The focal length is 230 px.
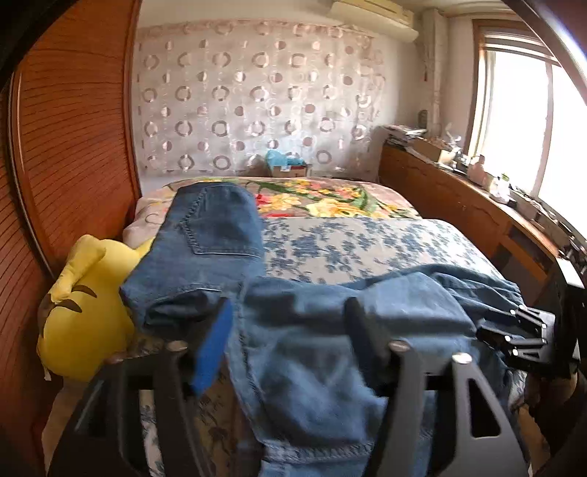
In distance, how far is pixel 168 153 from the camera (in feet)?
5.370

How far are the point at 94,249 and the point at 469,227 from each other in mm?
1815

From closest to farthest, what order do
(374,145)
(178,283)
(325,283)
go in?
(178,283) < (325,283) < (374,145)

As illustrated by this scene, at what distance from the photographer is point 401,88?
5.325 ft

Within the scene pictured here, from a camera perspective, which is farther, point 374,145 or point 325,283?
point 374,145

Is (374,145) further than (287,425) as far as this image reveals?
Yes

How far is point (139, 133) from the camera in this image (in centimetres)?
145.5

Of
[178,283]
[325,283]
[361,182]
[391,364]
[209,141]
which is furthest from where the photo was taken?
[209,141]

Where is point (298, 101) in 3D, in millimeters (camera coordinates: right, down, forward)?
(87, -1225, 1627)

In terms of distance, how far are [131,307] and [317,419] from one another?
0.626ft

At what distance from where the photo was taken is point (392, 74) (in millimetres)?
1526

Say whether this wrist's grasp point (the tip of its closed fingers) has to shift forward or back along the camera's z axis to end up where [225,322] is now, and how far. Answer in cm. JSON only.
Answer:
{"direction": "back", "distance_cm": 3.0}

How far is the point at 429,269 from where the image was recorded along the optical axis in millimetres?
311

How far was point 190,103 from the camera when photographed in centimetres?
143.9

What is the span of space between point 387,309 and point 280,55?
1982mm

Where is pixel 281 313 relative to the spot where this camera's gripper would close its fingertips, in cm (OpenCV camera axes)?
(-0.5, 2.0, 5.2)

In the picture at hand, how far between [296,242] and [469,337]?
0.295 metres

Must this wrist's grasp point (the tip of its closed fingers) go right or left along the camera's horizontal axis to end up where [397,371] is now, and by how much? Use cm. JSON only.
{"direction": "right", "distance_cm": 3.6}

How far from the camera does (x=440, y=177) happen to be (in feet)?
4.449

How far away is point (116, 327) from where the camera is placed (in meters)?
0.322

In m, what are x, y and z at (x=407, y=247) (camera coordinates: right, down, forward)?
(0.229, 0.000, 0.389)

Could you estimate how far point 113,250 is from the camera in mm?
396

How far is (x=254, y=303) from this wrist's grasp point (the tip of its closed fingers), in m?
0.054

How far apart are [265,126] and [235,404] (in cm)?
193.4

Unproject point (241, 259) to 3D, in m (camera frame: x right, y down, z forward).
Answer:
(-0.057, 0.015, 0.272)

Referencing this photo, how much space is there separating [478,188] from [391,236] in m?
1.370

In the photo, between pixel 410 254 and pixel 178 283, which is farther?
pixel 410 254
